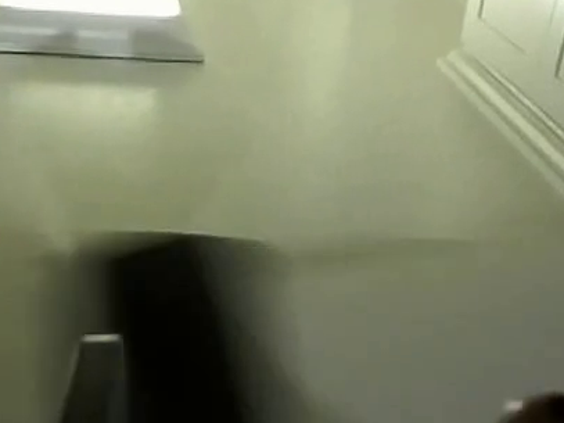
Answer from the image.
<question>Say which is nearer to the lens: the surface at (322, 358) or the surface at (280, 179). Reply in plain English.</question>
<answer>Comparing the surface at (322, 358) with the surface at (280, 179), the nearer to the camera is the surface at (322, 358).</answer>
<question>Tell me how far into the scene the surface at (474, 96) sits, measured from the camera. Reply in plain English.</question>
<answer>Measured from the camera, the surface at (474, 96) is 2.44 m away.</answer>
<question>distance from camera to the surface at (29, 106)? Reply in plain English.</question>
<answer>The distance from the camera to the surface at (29, 106) is 2.06 m.</answer>
